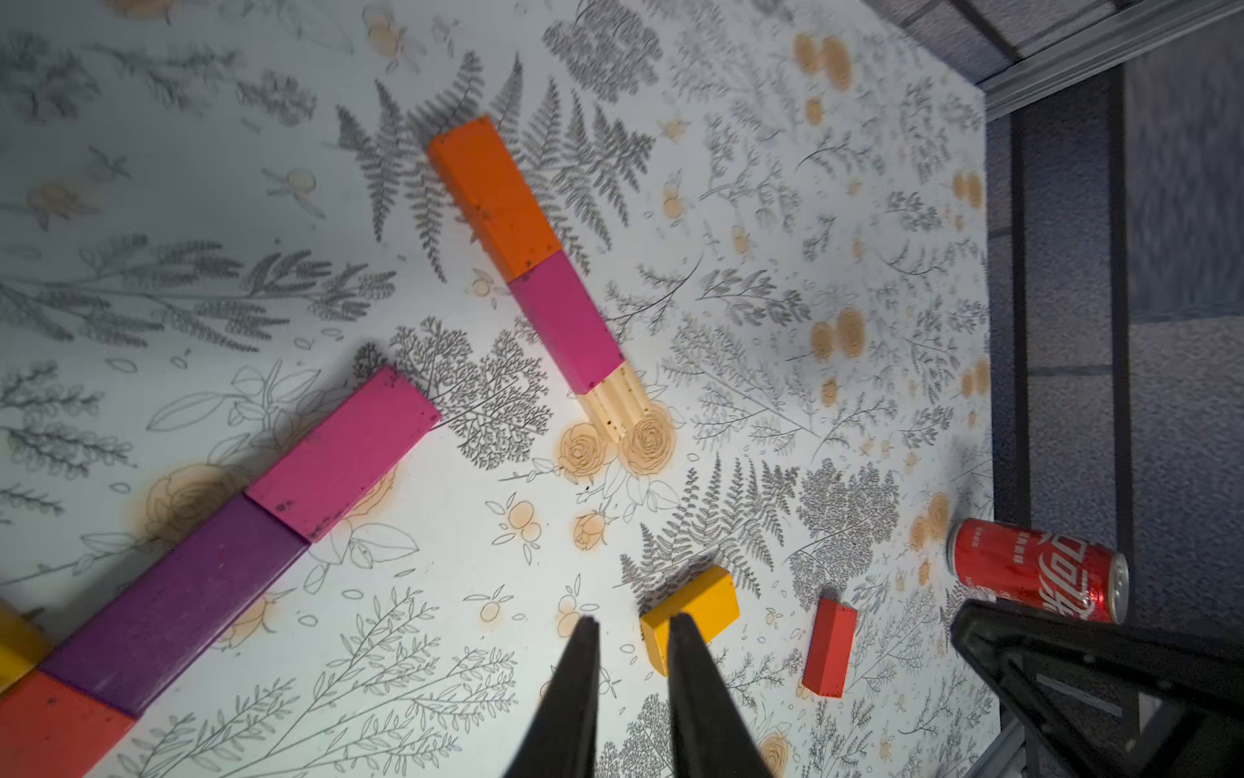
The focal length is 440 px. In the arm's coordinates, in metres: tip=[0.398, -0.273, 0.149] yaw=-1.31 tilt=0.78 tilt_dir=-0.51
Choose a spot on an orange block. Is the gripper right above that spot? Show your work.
Orange block: pixel (468, 155)
Where the gripper would land: (473, 521)
Offset right in the picture ≈ -0.010 m
Offset up in the picture ≈ 0.149 m
Picture right, in the arm's axes = (cos(yaw), sin(yaw)) = (cos(-1.31), sin(-1.31)) = (0.258, -0.966)
Picture up, in the arm's axes = (-sin(yaw), cos(yaw)) = (0.966, 0.258)
Move = offset right · picture right + offset up · picture up = -0.010 · (0.258, -0.966) + 0.149 · (0.966, 0.258) = (0.141, 0.048) m
Goal = tip + move = (0.398, -0.273) + (0.141, 0.048) = (0.539, -0.225) m
Length of the move = √(0.141² + 0.048²) = 0.149 m
Lined up (within 0.02 m)? 0.149 ≥ 0.02, so no
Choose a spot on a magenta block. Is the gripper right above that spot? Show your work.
Magenta block: pixel (352, 449)
Where the gripper would land: (473, 521)
Offset right in the picture ≈ -0.048 m
Offset up in the picture ≈ 0.034 m
Picture right, in the arm's axes = (cos(yaw), sin(yaw)) = (cos(-1.31), sin(-1.31)) = (0.258, -0.966)
Picture up, in the arm's axes = (-sin(yaw), cos(yaw)) = (0.966, 0.258)
Move = offset right · picture right + offset up · picture up = -0.048 · (0.258, -0.966) + 0.034 · (0.966, 0.258) = (0.020, 0.055) m
Goal = tip + move = (0.398, -0.273) + (0.020, 0.055) = (0.418, -0.218) m
Length of the move = √(0.020² + 0.055²) = 0.059 m
Lined up (within 0.02 m)? 0.059 ≥ 0.02, so no
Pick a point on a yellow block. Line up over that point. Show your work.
Yellow block: pixel (706, 598)
Where the gripper would land: (473, 521)
Offset right in the picture ≈ 0.128 m
Offset up in the picture ≈ -0.055 m
Picture right, in the arm's axes = (cos(yaw), sin(yaw)) = (cos(-1.31), sin(-1.31)) = (0.258, -0.966)
Picture up, in the arm's axes = (-sin(yaw), cos(yaw)) = (0.966, 0.258)
Move = offset right · picture right + offset up · picture up = 0.128 · (0.258, -0.966) + (-0.055) · (0.966, 0.258) = (-0.020, -0.138) m
Goal = tip + move = (0.398, -0.273) + (-0.020, -0.138) = (0.378, -0.411) m
Length of the move = √((-0.020)² + (-0.138)²) = 0.139 m
Already lined up (within 0.02 m)? 0.139 ≥ 0.02, so no
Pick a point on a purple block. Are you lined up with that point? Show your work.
Purple block: pixel (131, 649)
Where the gripper would land: (473, 521)
Offset right in the picture ≈ -0.103 m
Offset up in the picture ≈ -0.020 m
Picture right, in the arm's axes = (cos(yaw), sin(yaw)) = (cos(-1.31), sin(-1.31)) = (0.258, -0.966)
Picture up, in the arm's axes = (-sin(yaw), cos(yaw)) = (0.966, 0.258)
Move = offset right · picture right + offset up · picture up = -0.103 · (0.258, -0.966) + (-0.020) · (0.966, 0.258) = (-0.046, 0.094) m
Goal = tip + move = (0.398, -0.273) + (-0.046, 0.094) = (0.352, -0.179) m
Length of the move = √((-0.046)² + 0.094²) = 0.105 m
Lined up (within 0.02 m)? 0.105 ≥ 0.02, so no
